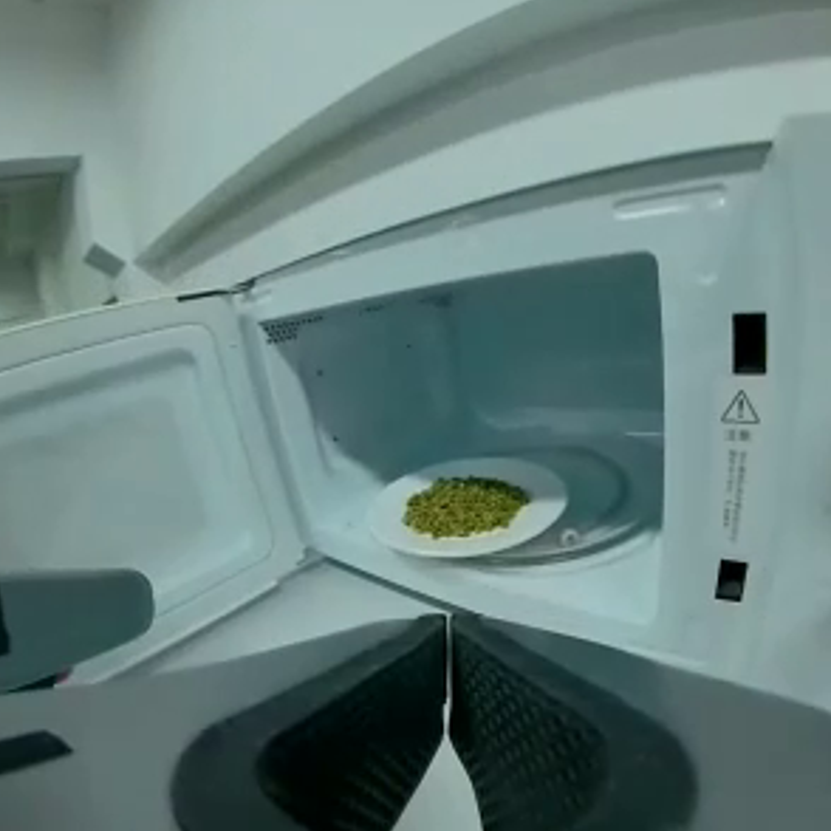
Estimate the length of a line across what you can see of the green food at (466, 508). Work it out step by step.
Actual size ≈ 8.8 cm
Endpoints: (405, 508), (521, 508)
Size in pixels = 521 - 405 = 116 px
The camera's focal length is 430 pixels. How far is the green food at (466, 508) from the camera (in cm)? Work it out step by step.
Depth = focal length * actual size / size in pixels = 430 * 8.8 / 116 = 32.6 cm
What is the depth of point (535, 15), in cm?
64.5
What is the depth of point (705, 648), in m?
0.17
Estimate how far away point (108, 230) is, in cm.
181.3
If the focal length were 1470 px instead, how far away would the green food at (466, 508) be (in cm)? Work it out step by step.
Depth = focal length * actual size / size in pixels = 1470 * 8.8 / 116 = 111.5 cm
